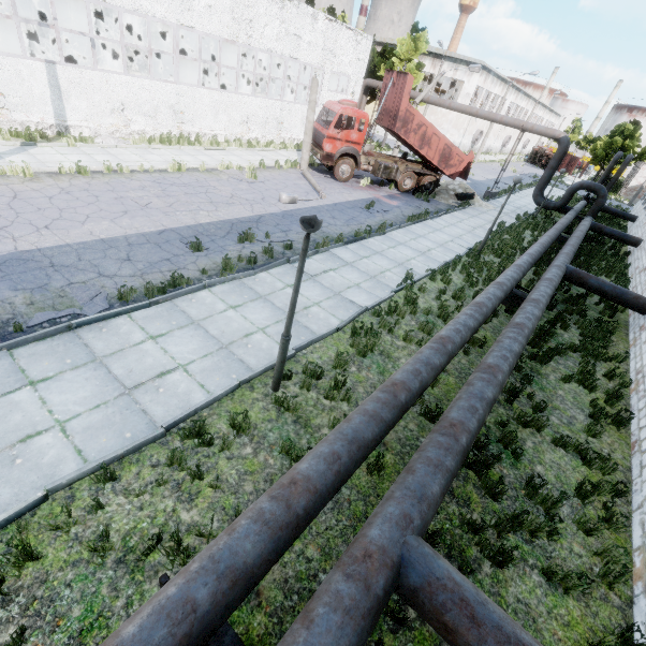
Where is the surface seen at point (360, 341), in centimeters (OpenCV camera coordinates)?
(86, 45, 799)

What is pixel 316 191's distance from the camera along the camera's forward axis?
1801 centimetres

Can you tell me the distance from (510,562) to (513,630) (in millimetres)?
1733

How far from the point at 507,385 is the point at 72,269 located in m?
10.7

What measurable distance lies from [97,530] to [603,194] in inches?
1197

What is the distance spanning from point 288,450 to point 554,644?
4135 mm

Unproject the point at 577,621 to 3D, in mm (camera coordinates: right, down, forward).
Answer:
(3364, 3952, 4490)

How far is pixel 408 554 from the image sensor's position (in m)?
3.48

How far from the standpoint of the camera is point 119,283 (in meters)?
8.03

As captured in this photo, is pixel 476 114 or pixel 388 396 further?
pixel 476 114

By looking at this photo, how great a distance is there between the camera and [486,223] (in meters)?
20.8

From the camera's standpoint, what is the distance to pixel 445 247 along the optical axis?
15.6 meters

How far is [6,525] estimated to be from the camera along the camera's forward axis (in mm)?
3904

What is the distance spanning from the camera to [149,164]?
15396 mm

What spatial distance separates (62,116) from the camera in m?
15.6

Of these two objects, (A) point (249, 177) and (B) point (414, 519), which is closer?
(B) point (414, 519)

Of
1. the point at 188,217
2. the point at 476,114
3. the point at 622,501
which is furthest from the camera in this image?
the point at 476,114

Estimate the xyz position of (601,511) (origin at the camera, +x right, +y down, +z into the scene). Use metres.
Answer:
(4.87, 3.30, 6.00)

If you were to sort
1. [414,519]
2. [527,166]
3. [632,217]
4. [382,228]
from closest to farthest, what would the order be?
[414,519] → [382,228] → [632,217] → [527,166]

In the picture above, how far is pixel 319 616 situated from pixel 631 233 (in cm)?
3583

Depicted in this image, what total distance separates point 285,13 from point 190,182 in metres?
14.8

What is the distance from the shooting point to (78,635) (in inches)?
131
